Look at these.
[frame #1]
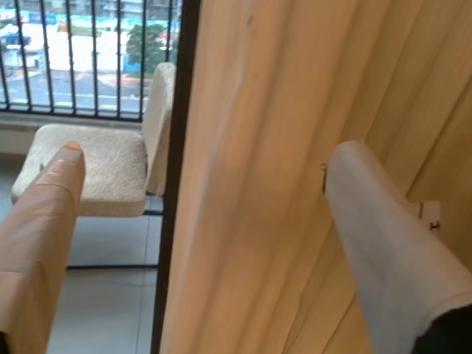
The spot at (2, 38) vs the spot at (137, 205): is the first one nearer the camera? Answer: No.
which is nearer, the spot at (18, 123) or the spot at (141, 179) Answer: The spot at (141, 179).
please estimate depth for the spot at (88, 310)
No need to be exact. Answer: 5ft.
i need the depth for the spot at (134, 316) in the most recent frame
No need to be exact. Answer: 5ft.
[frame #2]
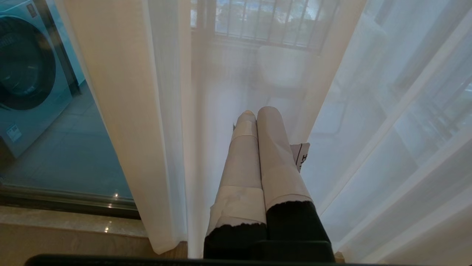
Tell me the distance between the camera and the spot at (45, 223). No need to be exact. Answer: 3ft.
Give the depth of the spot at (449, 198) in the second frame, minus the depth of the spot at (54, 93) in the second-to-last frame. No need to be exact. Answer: -4ft.
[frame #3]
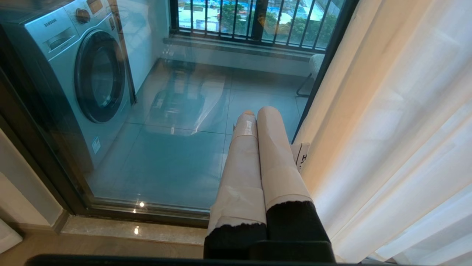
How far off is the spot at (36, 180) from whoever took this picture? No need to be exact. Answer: 3ft.
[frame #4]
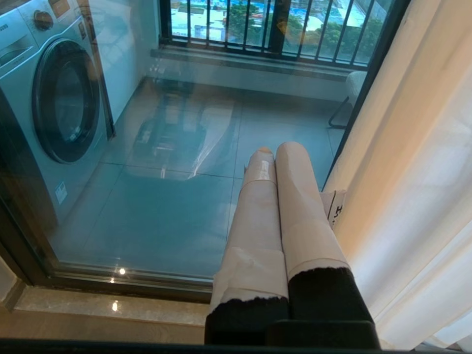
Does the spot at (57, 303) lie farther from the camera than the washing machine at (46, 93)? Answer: Yes.
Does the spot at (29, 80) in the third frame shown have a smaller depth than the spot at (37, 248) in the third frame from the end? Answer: Yes.
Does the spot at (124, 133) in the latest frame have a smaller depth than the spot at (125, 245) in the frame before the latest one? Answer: Yes.
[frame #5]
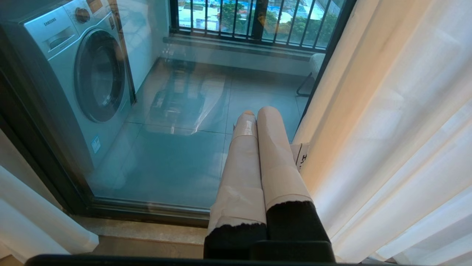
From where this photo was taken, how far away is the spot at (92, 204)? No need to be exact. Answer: 4ft.
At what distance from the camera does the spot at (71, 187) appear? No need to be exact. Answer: 3ft.
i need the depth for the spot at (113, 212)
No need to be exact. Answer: 4ft.
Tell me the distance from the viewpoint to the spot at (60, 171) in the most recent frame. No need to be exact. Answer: 3ft.
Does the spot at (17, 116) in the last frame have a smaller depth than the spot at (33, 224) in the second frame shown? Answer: Yes.
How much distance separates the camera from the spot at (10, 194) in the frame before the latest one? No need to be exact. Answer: 3ft.
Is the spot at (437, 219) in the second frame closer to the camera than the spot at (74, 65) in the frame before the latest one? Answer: No.
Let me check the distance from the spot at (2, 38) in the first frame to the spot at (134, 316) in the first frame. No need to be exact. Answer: 5ft.
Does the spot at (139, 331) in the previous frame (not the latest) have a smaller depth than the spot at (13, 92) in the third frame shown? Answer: No.
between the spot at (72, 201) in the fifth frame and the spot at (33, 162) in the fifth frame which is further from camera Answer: The spot at (72, 201) in the fifth frame.
